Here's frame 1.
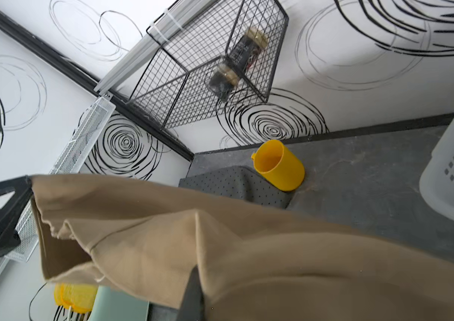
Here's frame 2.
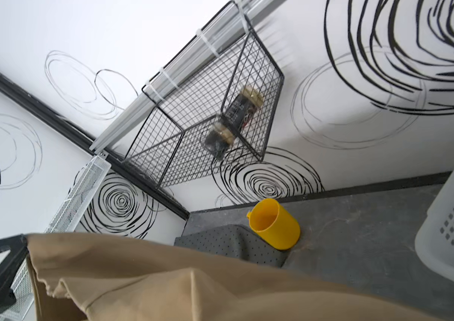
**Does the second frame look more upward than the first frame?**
yes

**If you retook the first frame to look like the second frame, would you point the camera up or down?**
up

